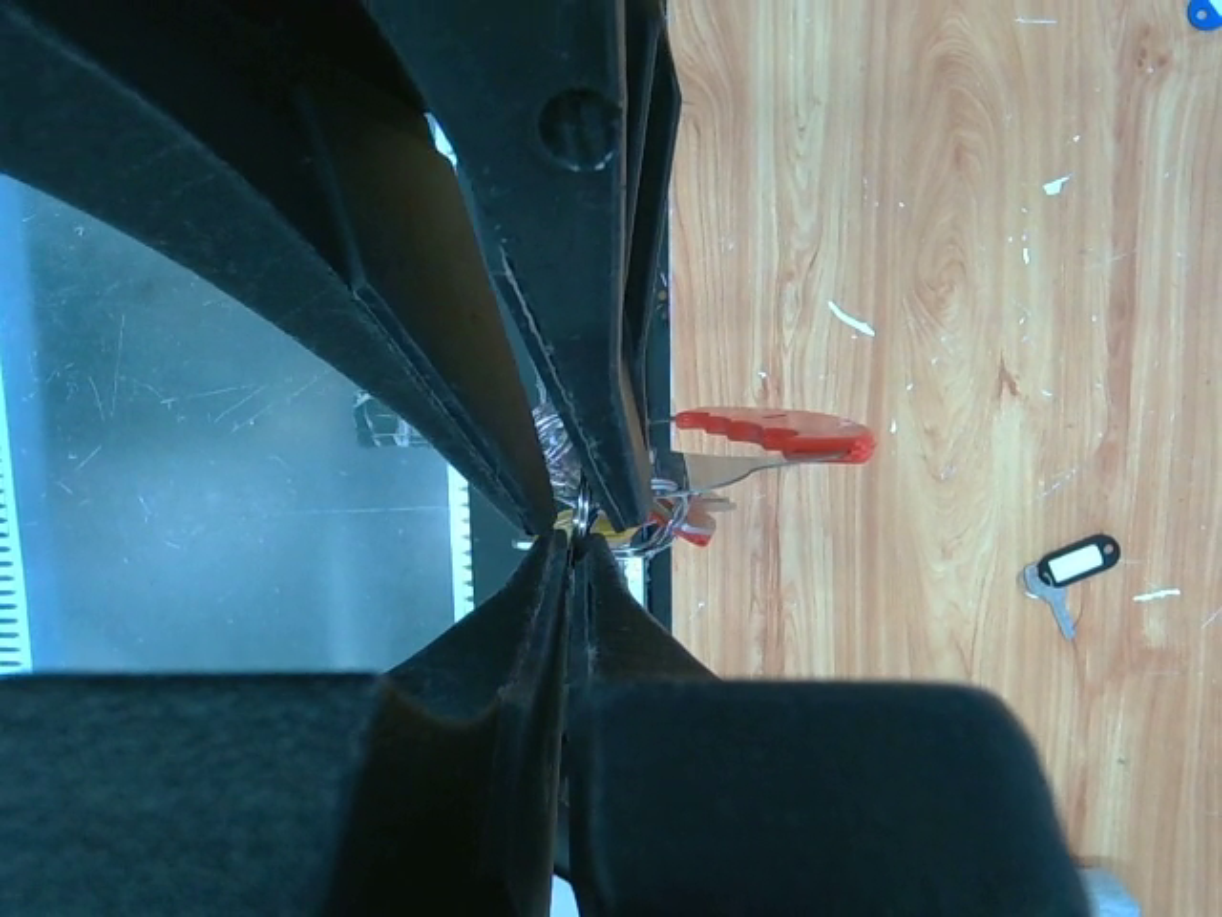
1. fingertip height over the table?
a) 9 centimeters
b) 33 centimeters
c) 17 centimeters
b
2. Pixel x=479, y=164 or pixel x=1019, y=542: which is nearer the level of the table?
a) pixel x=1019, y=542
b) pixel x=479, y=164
a
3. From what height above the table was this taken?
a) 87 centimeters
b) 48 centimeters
b
